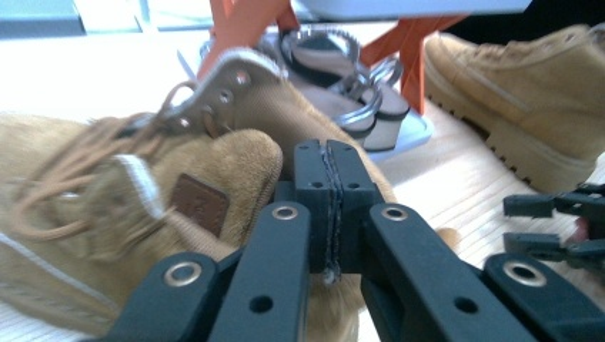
- Compute the depth of pixel 267,54 in camera coordinates. Report lengths in metres. Reply in plain English.
- Pixel 267,54 sits about 0.392 meters away.
- Compute the depth of pixel 343,117 in camera coordinates. Report lengths in metres. Reply in plain English.
- Pixel 343,117 sits about 0.235 meters away.
- Compute the depth of pixel 363,54 in camera coordinates. Report lengths in metres. Reply in plain English.
- Pixel 363,54 sits about 0.437 meters away.
- Compute the depth of pixel 445,264 in camera coordinates. Report lengths in metres. Reply in plain English.
- Pixel 445,264 sits about 0.059 meters away.
- Compute the depth of pixel 532,267 in camera coordinates. Report lengths in metres. Reply in plain English.
- Pixel 532,267 sits about 0.060 meters away.
